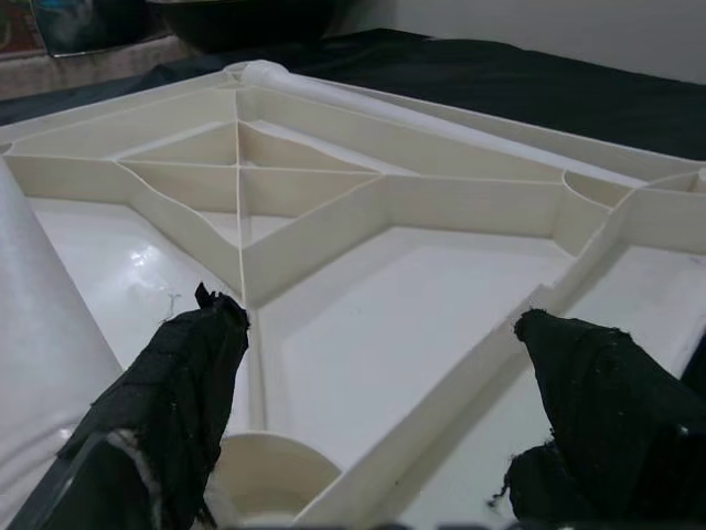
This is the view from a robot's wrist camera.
Prompt: Depth of the spot at pixel (108, 391) from the viewer, in cm?
Response: 6.8 cm

Prompt: Depth of the spot at pixel (276, 98) from the viewer, in cm?
Response: 43.9 cm

Prompt: Depth of the spot at pixel (205, 316) from the viewer, in cm?
Response: 8.8 cm

Prompt: Depth of the spot at pixel (421, 146) from the viewer, in cm?
Response: 33.0 cm

Prompt: Depth of the spot at pixel (211, 308) from the viewer, in cm?
Response: 9.5 cm

Prompt: Depth of the spot at pixel (361, 21) from the viewer, in cm?
Response: 85.6 cm

Prompt: the depth at the spot at pixel (329, 329), in cm?
Response: 20.3 cm

